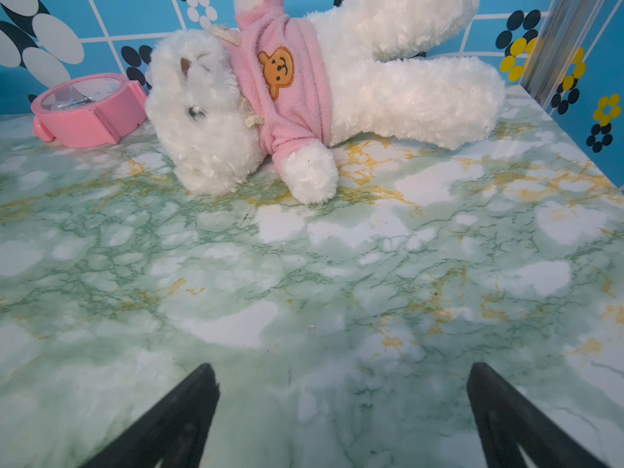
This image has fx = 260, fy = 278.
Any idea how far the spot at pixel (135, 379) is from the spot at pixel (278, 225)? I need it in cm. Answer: About 13.3 centimeters.
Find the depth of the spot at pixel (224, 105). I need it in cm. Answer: About 21.8 centimeters.
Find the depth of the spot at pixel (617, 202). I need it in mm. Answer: About 206 millimeters.
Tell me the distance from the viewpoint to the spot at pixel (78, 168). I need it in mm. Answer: About 313 millimeters.
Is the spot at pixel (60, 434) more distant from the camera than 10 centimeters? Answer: Yes.
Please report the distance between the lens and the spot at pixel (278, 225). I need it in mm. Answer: About 231 millimeters.
